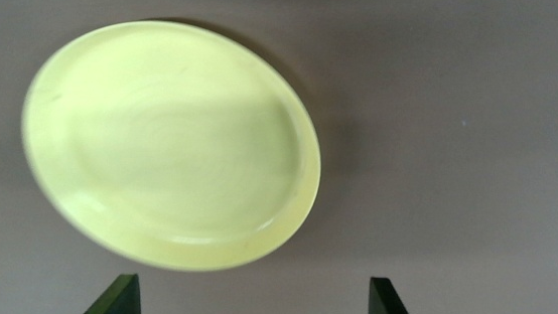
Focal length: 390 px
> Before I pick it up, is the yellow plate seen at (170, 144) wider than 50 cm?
No.
